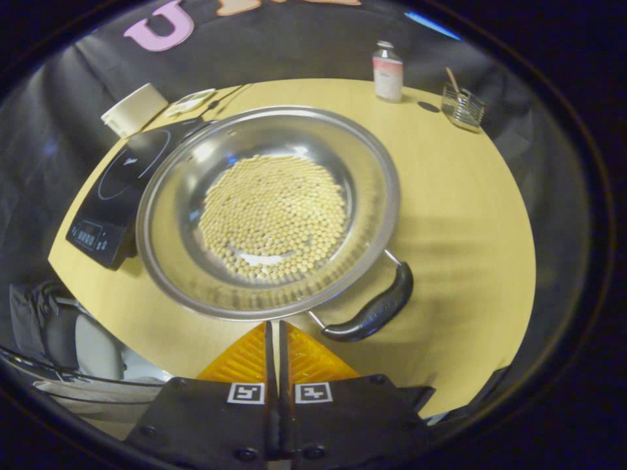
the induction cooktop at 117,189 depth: 226 millimetres
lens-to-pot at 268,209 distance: 239 millimetres
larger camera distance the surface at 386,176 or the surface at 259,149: the surface at 259,149
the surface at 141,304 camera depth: 196 millimetres
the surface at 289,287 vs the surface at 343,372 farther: the surface at 289,287
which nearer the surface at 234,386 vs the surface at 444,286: the surface at 234,386
